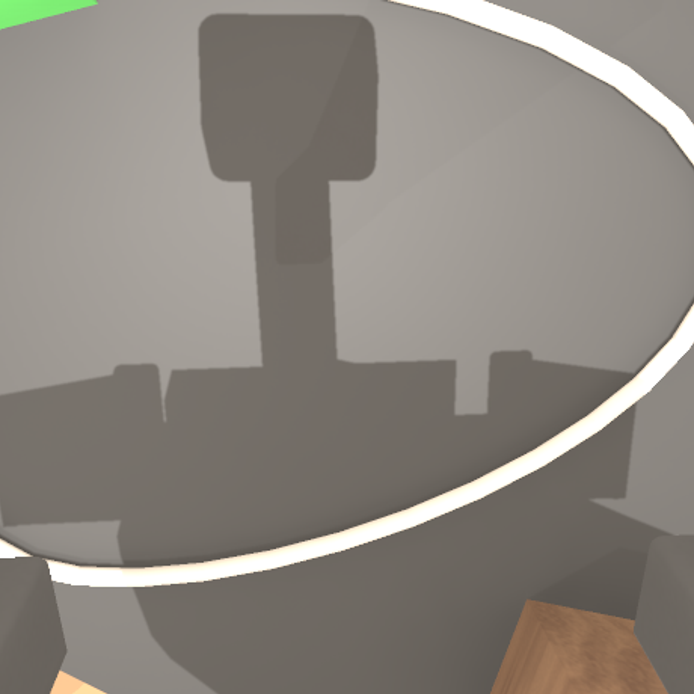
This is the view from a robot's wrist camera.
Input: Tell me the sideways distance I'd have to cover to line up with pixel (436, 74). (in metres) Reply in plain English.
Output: Seen from the wrist camera, pixel (436, 74) is offset from the fingertips by 0.020m to the right.
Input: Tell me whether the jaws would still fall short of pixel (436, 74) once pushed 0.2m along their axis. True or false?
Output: False
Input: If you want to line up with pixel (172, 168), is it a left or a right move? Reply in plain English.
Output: To reach pixel (172, 168), the hand has to go left.
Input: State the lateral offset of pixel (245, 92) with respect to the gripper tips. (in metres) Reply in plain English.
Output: To line the gripper up with pixel (245, 92), it needs to move 0.016m to the left.
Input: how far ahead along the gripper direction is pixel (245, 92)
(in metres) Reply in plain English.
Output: The forward distance from the fingertips along the tool axis to pixel (245, 92) is 0.080m.
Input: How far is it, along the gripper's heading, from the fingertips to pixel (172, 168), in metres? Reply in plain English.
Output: Pixel (172, 168) lies ahead of the gripper tips, along the gripper axis, by 0.078m.
